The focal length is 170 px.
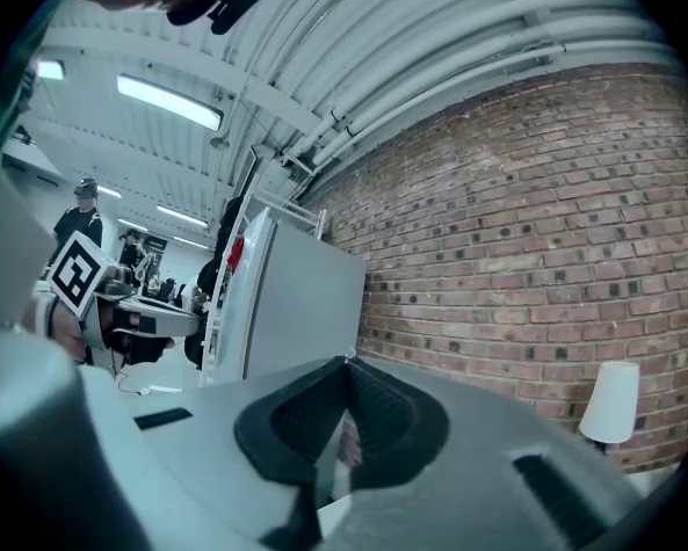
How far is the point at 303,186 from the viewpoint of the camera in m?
1.798

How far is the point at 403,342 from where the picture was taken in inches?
28.01

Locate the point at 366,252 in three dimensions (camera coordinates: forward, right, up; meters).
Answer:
(1.018, 0.130, 0.137)

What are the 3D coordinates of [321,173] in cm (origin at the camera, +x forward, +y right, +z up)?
(186.4, -25.9, 120.5)

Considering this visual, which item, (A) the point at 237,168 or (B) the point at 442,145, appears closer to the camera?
(B) the point at 442,145

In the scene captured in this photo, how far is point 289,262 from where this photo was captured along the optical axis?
60.7cm

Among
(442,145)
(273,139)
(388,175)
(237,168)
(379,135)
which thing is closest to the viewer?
(442,145)

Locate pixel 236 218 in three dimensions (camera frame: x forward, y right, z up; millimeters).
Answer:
(976, -690, 358)

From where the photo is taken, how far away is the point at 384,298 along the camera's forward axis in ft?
2.763

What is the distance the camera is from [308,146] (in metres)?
1.263

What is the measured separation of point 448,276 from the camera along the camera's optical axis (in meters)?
0.637

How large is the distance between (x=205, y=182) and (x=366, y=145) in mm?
2682

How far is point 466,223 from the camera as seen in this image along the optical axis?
617mm

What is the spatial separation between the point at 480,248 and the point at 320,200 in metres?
1.516

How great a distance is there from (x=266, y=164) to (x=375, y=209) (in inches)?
57.85

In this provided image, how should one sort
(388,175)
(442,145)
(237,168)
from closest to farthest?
(442,145) → (388,175) → (237,168)

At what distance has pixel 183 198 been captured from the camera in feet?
9.227

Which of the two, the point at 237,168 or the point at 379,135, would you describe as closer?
the point at 379,135

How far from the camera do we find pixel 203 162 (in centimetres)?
185.9

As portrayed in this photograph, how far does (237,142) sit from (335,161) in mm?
1249

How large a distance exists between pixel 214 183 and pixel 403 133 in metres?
2.915

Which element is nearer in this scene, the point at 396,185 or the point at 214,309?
the point at 214,309

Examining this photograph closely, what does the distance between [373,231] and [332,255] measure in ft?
1.299
